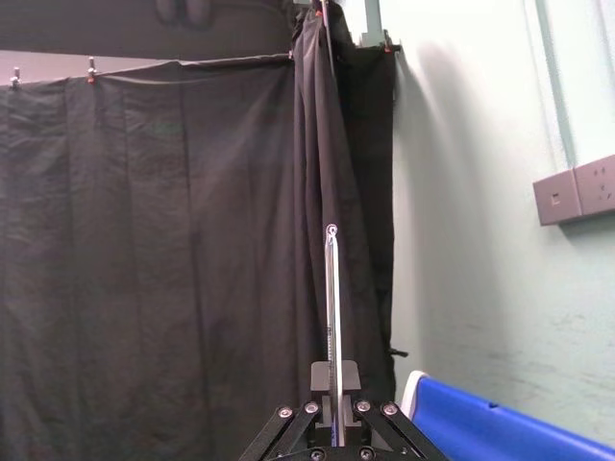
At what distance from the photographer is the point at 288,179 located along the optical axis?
1.217 meters

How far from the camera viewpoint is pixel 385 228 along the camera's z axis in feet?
3.956

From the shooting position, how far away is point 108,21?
280.4cm

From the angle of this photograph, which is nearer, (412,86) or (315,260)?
(315,260)

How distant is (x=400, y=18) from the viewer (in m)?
1.265

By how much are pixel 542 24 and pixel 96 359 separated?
54.81 inches

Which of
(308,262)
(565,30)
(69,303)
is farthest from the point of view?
(69,303)

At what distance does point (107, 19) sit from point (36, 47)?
1.726 ft

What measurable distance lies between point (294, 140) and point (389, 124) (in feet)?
1.172

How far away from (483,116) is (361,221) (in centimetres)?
38.4

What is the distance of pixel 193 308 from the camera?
114.7 centimetres

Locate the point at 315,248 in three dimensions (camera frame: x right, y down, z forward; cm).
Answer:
(1.2, 3.0, 99.4)

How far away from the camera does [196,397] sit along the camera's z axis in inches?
43.76

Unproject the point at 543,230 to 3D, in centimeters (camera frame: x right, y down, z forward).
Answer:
(46.6, -1.3, 75.4)

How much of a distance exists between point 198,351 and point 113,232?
1.490ft

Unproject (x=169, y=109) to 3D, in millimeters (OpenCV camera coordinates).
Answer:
(-465, -420, 1237)

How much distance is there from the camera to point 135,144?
1221mm

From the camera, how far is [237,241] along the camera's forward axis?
118.7 cm

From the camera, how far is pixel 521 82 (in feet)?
2.594

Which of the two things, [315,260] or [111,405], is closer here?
[315,260]

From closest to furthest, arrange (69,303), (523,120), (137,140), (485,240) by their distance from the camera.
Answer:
1. (523,120)
2. (485,240)
3. (69,303)
4. (137,140)

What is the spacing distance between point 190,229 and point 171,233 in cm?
6.1

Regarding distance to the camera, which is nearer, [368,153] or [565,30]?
[565,30]
